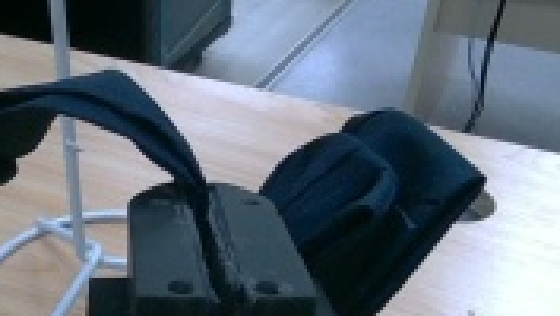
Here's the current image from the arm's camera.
Question: the camera and the spot at (529, 99) more than 3.8 m apart?
Answer: No

Question: What's the additional depth of the spot at (124, 45) compared with the spot at (491, 244)? Roughly is fine.
Answer: 1.2 m

Question: If you measured from the camera, would the spot at (542, 33) or the spot at (409, 203) be closer?
Answer: The spot at (409, 203)

Question: Give the depth of the spot at (232, 203) relative to the camera. Roughly is fine.
Answer: 0.1 m

Question: Please tell me the depth of the spot at (286, 36) as seen from the camera. Roughly is fine.
Answer: 2.3 m

